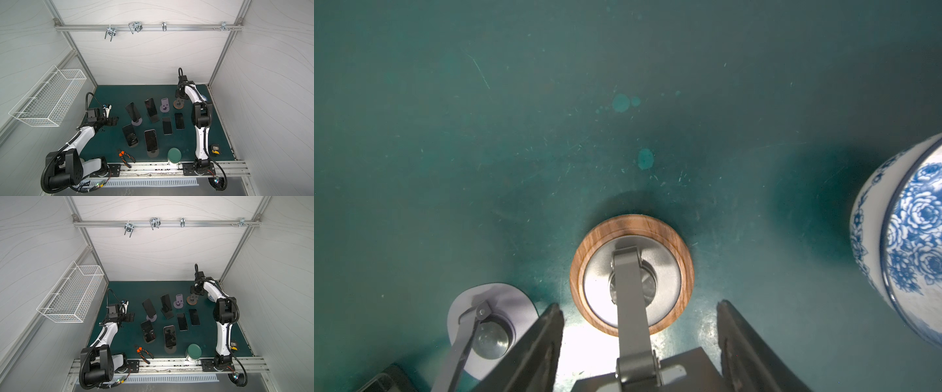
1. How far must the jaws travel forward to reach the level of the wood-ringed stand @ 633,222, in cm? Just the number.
7.0
